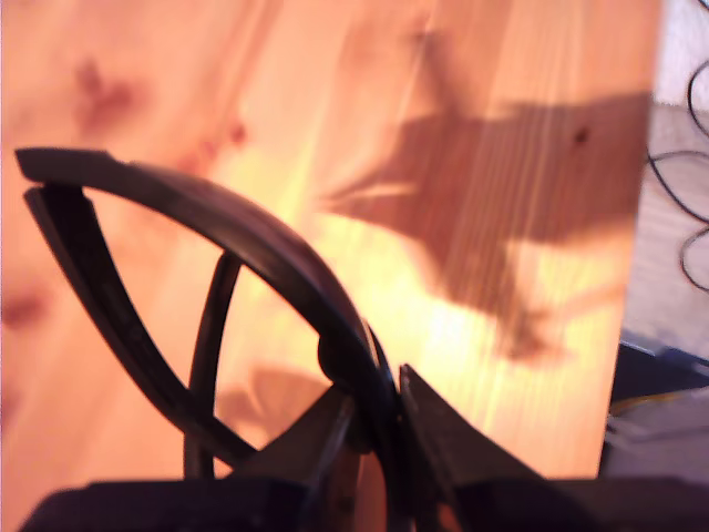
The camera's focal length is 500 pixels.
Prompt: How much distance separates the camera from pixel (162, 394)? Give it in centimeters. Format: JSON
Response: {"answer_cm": 11.8}

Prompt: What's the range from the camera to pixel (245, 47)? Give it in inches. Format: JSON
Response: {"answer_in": 11.9}

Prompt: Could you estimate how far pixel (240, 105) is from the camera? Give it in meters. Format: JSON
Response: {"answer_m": 0.290}

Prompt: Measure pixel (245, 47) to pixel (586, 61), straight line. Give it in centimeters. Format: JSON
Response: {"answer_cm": 19.7}

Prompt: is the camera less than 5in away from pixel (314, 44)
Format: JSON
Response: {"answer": false}

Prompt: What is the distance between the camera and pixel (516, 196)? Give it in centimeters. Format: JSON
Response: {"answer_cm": 25.8}

